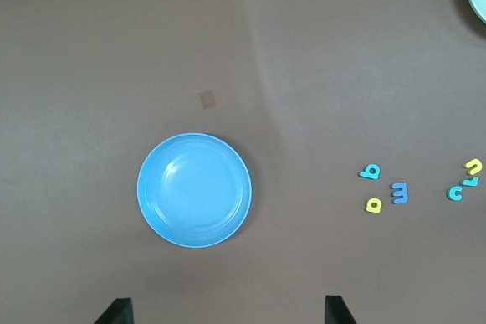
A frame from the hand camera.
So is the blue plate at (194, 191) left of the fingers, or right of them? left
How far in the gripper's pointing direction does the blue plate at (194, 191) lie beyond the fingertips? 0.41 meters
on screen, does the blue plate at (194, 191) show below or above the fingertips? above
